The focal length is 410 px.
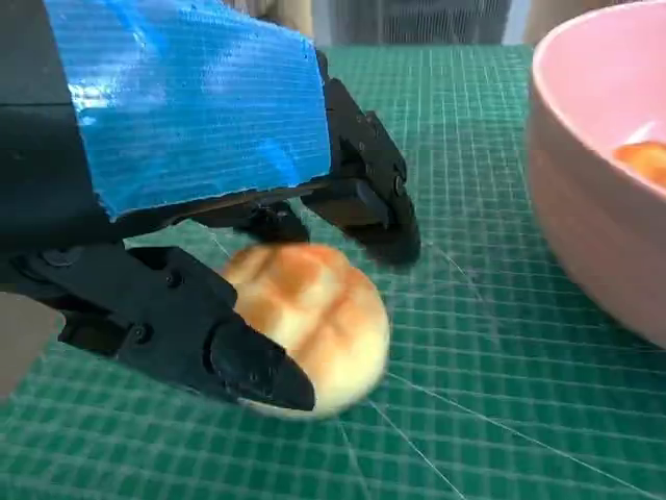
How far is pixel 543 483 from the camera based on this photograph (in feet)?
0.465

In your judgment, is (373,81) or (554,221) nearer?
(554,221)

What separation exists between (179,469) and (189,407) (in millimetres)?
24

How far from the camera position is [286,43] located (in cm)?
7.6

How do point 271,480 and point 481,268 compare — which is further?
point 481,268

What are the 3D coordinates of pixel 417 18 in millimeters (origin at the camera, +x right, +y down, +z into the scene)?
(214, -582, 1007)

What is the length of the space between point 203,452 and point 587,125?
0.237m

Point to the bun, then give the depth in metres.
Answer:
(313, 311), 0.143 metres

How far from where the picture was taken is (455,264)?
0.213 m

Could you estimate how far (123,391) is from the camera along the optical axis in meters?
0.177

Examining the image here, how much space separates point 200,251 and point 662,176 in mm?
219

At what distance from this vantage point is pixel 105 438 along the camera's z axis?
0.537 ft

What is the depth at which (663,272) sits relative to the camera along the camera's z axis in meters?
0.114

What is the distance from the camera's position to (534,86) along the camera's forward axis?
0.143 m

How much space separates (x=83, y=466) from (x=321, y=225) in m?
0.158

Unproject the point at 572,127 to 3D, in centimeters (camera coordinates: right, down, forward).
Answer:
(7.3, -3.8, 12.2)

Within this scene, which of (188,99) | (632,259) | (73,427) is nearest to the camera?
(188,99)

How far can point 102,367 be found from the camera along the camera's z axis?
0.186 meters
